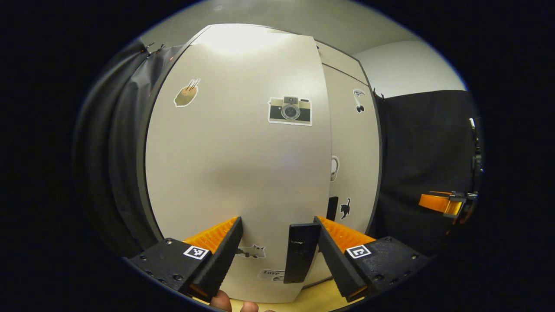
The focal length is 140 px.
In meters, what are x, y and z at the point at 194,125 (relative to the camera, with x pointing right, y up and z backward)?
(-0.093, 0.042, -0.132)

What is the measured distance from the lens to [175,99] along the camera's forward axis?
12.8cm

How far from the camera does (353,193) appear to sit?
273 millimetres

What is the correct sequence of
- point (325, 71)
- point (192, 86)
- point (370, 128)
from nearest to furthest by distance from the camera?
point (192, 86) → point (325, 71) → point (370, 128)

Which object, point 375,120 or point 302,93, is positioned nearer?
point 302,93

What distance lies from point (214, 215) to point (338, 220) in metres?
0.255

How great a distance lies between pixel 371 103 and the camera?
31.6 centimetres

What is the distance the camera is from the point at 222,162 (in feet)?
0.443

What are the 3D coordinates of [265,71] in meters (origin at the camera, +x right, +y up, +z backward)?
(-0.015, 0.127, -0.144)

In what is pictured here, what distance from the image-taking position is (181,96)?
12.9 centimetres

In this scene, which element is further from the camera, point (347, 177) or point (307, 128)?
point (347, 177)

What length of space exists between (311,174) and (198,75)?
0.679 feet

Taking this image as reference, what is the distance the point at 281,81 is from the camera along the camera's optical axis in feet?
0.476

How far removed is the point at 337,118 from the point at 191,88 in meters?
0.268

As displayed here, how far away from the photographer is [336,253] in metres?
0.067

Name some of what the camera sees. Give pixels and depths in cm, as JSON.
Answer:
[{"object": "black door handle", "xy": [301, 251], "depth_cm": 12.5}]

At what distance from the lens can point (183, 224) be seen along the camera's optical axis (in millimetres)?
125

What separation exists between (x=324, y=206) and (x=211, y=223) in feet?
0.435
